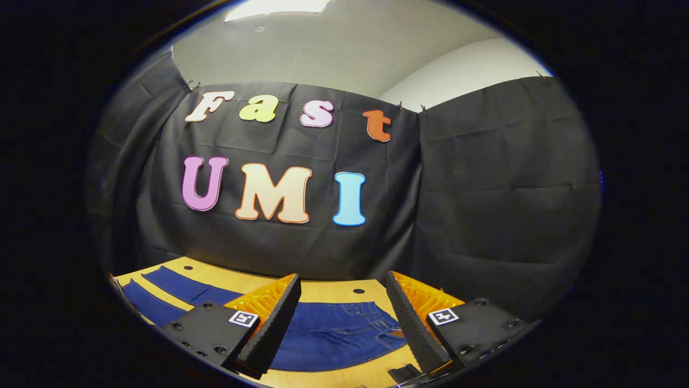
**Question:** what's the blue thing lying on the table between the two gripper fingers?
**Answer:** it's a piece of blue denim clothing, probably a pair of jeans.

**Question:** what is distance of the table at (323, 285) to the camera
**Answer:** Around 744mm

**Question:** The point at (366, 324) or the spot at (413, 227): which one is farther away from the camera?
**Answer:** The spot at (413, 227)

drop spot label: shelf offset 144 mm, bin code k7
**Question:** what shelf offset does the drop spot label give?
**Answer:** 144 mm

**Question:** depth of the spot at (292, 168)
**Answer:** Around 786mm

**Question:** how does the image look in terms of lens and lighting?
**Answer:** it's a fairly clear, well-lit fisheye shot with dark black corners around the round view.

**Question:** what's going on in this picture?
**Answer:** a fisheye view shows a two-fingered gripper over a wooden table with blue denim clothing on it, in front of a black curtain with colourful letters reading "fast umi".

